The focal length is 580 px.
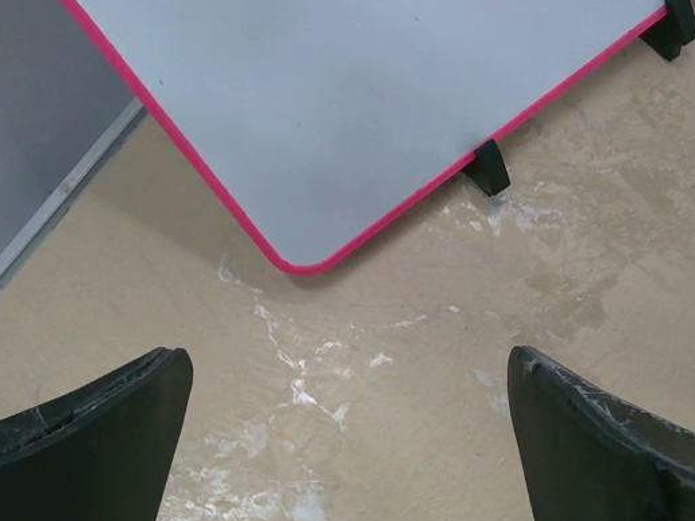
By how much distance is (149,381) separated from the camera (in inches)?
4.82

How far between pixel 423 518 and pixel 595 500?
0.774ft

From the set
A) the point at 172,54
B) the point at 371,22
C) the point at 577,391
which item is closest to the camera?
the point at 577,391

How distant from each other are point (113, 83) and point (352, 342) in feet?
0.800

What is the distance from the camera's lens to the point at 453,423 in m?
0.315

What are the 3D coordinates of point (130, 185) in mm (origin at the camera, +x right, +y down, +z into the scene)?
(-137, -48, 373)

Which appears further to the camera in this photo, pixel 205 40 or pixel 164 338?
pixel 164 338

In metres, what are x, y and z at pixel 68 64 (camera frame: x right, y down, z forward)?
(-0.175, -0.123, 0.370)

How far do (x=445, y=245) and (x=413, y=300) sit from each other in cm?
3.8

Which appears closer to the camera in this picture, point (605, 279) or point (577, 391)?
point (577, 391)

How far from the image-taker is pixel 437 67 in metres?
0.299

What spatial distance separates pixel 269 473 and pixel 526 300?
17.4cm

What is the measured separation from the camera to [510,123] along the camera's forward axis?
0.326 metres

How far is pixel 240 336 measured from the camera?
0.340m

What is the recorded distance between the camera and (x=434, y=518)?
303 millimetres

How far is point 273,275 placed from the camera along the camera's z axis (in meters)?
0.347

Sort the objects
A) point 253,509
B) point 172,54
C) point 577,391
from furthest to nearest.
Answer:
point 253,509
point 172,54
point 577,391

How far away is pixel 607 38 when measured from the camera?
0.326 meters

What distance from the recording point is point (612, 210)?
13.28 inches

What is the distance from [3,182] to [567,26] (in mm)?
360

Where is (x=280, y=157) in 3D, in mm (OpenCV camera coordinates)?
(-33, -52, 291)

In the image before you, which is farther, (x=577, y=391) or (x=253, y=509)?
(x=253, y=509)

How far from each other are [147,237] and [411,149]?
0.172m
